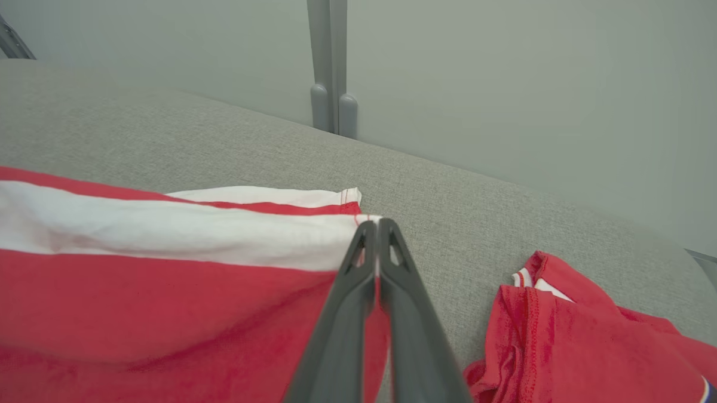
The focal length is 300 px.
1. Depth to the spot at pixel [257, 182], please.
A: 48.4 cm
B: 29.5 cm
B
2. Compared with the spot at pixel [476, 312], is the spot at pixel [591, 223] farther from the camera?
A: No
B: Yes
B
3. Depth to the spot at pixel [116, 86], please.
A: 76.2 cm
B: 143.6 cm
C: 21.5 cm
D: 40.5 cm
D
